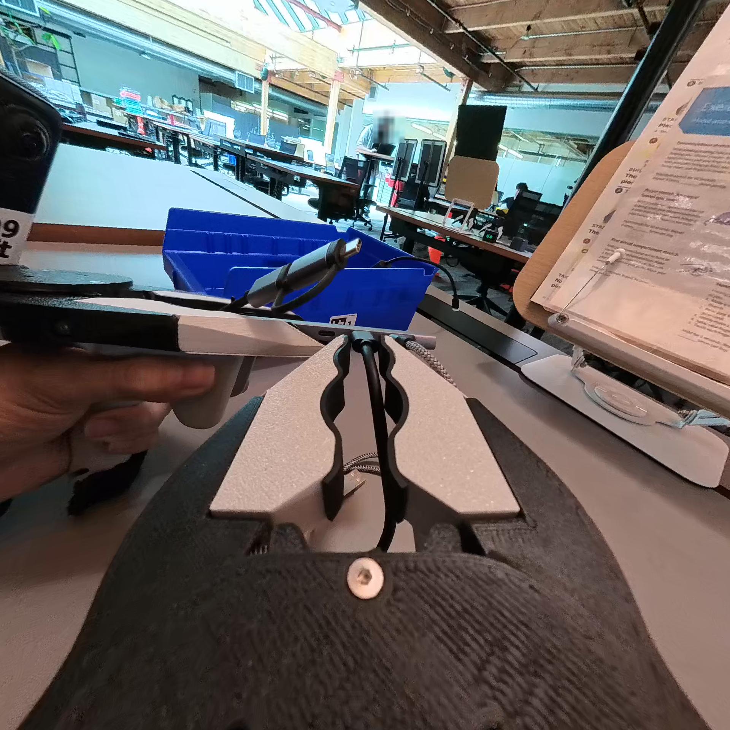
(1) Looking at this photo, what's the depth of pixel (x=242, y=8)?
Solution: The depth is 480.1 cm.
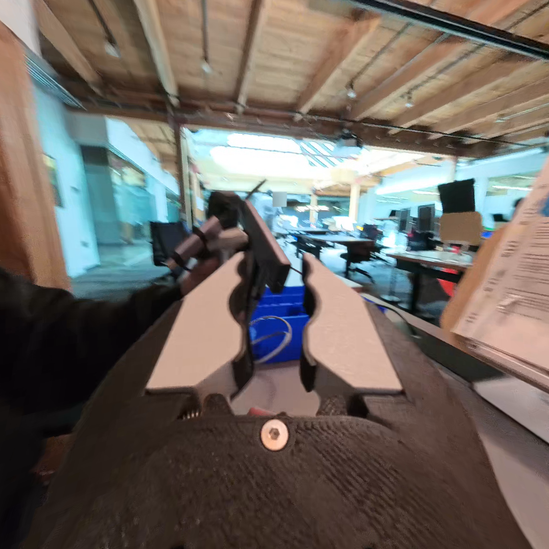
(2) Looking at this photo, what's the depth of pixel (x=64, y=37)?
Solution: The depth is 304.1 cm.
